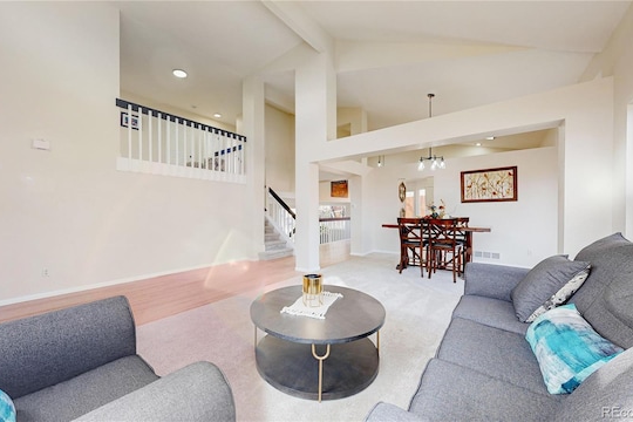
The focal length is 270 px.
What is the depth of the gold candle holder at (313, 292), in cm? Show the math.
Opposite edges: (312, 273), (312, 306)
True size ≈ 22.4 cm
Apparent size = 306 − 273 = 33 px
Distance = focal length × true size ÷ apparent size = 270 × 22.4 ÷ 33 = 183.3 cm
